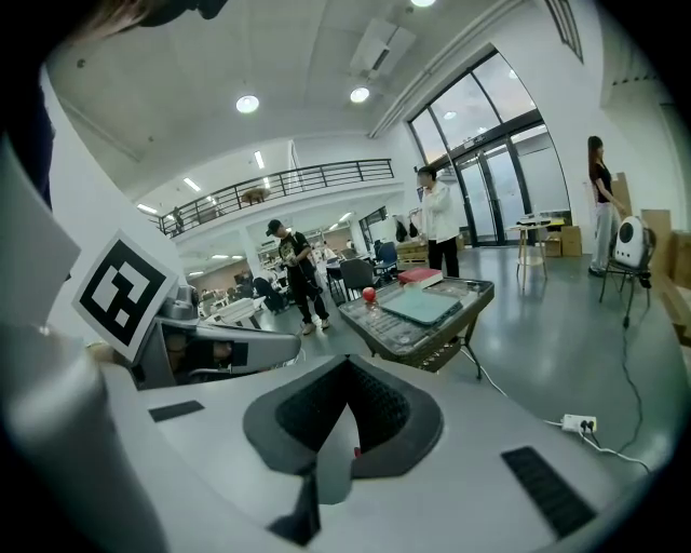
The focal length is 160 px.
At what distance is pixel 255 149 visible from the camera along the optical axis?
3.764m

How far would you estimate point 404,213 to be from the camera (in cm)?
533.5

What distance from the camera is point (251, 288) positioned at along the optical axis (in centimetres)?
417.1

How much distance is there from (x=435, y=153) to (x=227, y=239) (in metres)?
6.427

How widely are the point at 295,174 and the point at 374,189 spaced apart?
8.010 feet

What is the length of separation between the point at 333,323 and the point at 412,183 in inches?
191.42

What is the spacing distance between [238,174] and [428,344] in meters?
5.815

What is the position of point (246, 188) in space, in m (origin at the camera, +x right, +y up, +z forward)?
(-2.801, 2.457, 3.842)

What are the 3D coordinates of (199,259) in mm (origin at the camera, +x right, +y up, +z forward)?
(-4746, 526, 4197)

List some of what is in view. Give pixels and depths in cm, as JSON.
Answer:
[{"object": "tray", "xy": [418, 308], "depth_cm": 66.5}]

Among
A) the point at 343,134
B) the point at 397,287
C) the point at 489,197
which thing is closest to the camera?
the point at 397,287

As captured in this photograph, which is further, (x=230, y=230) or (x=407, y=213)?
(x=407, y=213)

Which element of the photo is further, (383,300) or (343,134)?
(343,134)

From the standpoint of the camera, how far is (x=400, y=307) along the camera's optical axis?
2.424 ft

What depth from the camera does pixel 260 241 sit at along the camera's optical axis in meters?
4.253

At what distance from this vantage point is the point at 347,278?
216.8 centimetres

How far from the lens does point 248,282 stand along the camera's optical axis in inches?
168.89

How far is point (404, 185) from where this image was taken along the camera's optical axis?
16.076 feet
